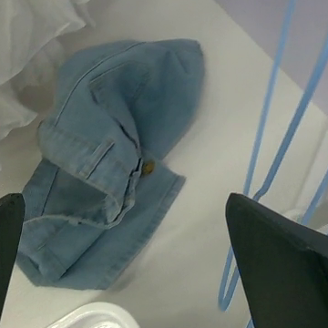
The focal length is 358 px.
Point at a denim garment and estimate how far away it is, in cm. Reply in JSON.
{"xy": [107, 179], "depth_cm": 41.4}
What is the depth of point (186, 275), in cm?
49.9
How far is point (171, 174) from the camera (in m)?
0.545
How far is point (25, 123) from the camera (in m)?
0.429
